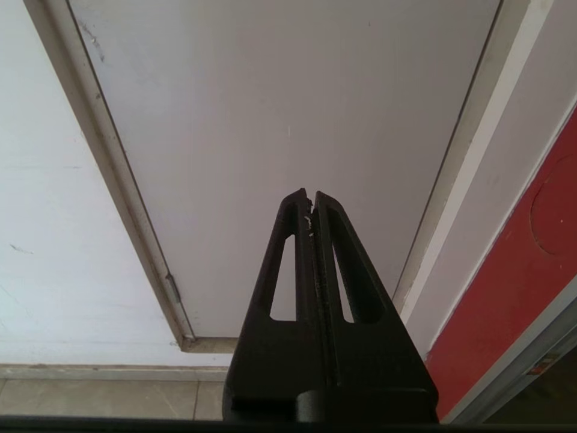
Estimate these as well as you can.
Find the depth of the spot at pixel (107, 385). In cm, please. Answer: approx. 120 cm
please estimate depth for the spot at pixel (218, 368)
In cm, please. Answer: approx. 115 cm
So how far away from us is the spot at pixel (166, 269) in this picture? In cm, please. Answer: approx. 85 cm
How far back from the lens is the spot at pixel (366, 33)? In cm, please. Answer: approx. 48 cm
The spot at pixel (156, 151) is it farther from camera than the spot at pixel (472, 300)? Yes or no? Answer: no
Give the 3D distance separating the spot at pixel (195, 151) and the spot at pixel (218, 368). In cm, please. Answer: approx. 78 cm
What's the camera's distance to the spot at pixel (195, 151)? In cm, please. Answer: approx. 61 cm
